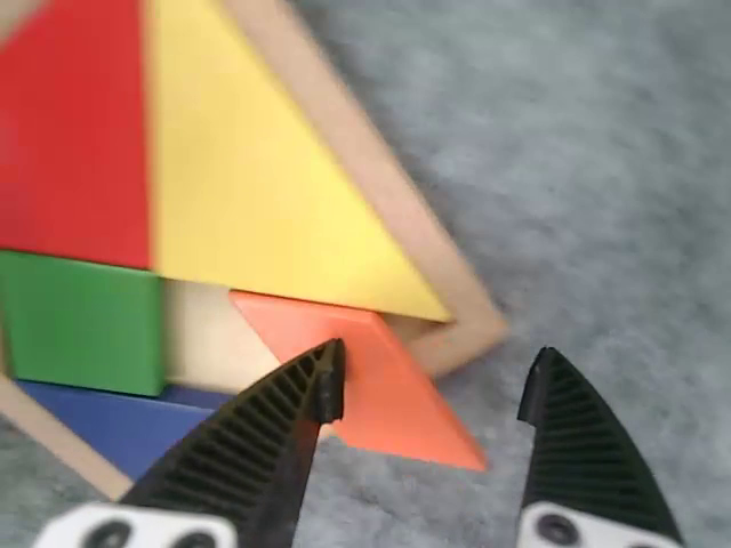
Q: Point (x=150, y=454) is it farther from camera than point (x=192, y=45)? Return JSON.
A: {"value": true}
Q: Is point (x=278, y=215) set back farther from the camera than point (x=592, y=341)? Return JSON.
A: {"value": false}
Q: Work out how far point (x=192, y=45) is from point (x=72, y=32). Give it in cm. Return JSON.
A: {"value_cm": 2.2}
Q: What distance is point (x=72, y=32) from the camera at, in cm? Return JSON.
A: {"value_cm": 9.3}
